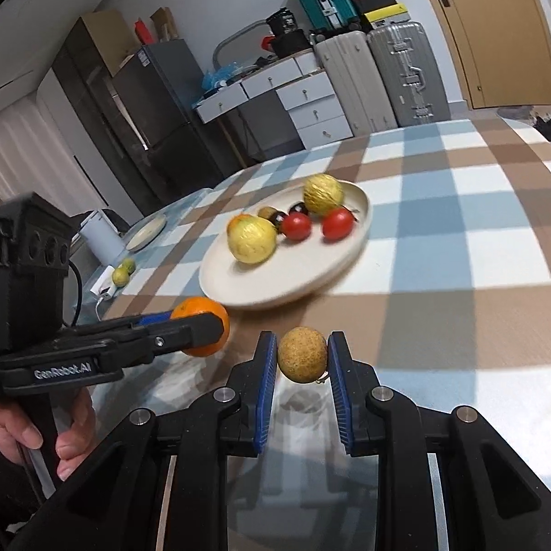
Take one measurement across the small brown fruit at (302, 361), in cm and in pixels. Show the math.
True size ≈ 2.7 cm
Edges: (302, 326), (302, 384)
Size in pixels = 384 - 326 = 58 px
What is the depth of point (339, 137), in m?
1.773
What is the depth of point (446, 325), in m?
0.171
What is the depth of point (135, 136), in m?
2.080
